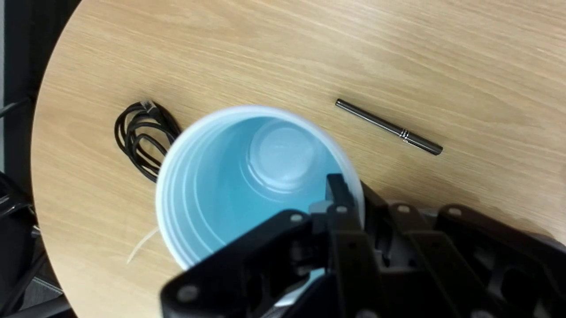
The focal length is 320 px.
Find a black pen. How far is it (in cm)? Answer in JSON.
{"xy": [389, 126], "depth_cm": 38.3}
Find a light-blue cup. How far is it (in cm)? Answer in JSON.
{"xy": [212, 185], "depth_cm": 20.7}
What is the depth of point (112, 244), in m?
0.548
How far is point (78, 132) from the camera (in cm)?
49.0
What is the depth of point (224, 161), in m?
0.217
